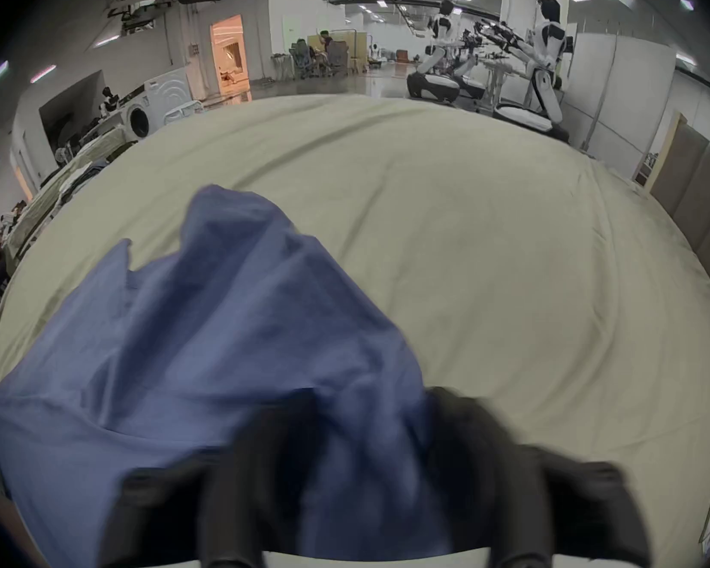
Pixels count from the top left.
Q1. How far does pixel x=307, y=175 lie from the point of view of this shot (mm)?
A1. about 237 mm

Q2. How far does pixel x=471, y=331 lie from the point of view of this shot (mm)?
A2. about 126 mm

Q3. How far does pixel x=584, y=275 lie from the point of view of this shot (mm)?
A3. about 150 mm

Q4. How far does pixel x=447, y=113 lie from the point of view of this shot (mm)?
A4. about 454 mm

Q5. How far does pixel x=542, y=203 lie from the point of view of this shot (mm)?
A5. about 217 mm

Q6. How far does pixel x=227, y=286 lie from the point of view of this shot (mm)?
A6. about 127 mm

